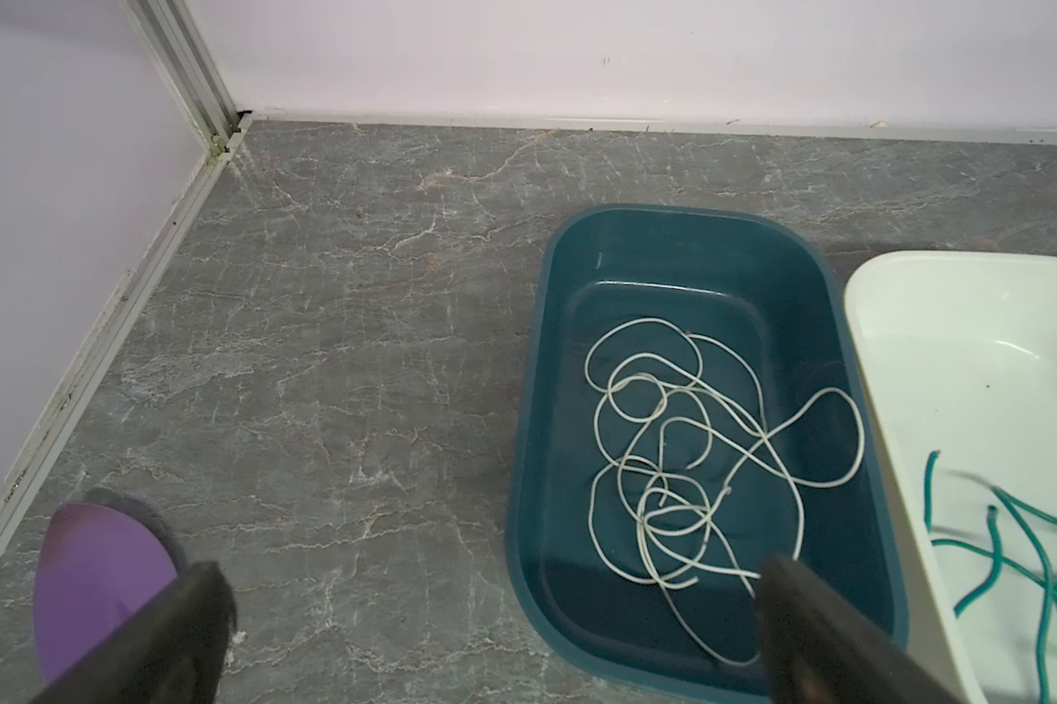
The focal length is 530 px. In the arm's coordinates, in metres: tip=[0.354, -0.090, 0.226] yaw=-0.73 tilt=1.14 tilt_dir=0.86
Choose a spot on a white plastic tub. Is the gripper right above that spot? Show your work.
White plastic tub: at (1032, 366)
Going straight down, the gripper lands at: (502, 694)
Gap right in the image ≈ 0.330 m
Gap up in the image ≈ 0.147 m
Image right, in the arm's axes = (cos(yaw), sin(yaw)) = (cos(-0.73), sin(-0.73)) = (0.745, -0.667)
Image up, in the arm's axes = (-sin(yaw), cos(yaw)) = (0.667, 0.745)
Move = gap right × image right + gap up × image up = 0.330 × (0.745, -0.667) + 0.147 × (0.667, 0.745) = (0.344, -0.111) m
New position = tip + move = (0.354, -0.090) + (0.344, -0.111) = (0.698, -0.201) m
Distance to move = √(0.344² + (-0.111)²) = 0.361 m
Lined up (within 0.02 m)? 0.361 ≥ 0.02, so no
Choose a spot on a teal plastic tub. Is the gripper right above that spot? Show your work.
Teal plastic tub: at (716, 271)
Going straight down, the gripper lands at: (502, 694)
Gap right in the image ≈ 0.153 m
Gap up in the image ≈ 0.214 m
Image right, in the arm's axes = (cos(yaw), sin(yaw)) = (cos(-0.73), sin(-0.73)) = (0.745, -0.667)
Image up, in the arm's axes = (-sin(yaw), cos(yaw)) = (0.667, 0.745)
Move = gap right × image right + gap up × image up = 0.153 × (0.745, -0.667) + 0.214 × (0.667, 0.745) = (0.257, 0.057) m
New position = tip + move = (0.354, -0.090) + (0.257, 0.057) = (0.611, -0.033) m
Distance to move = √(0.257² + 0.057²) = 0.263 m
Lined up (within 0.02 m)? 0.263 ≥ 0.02, so no
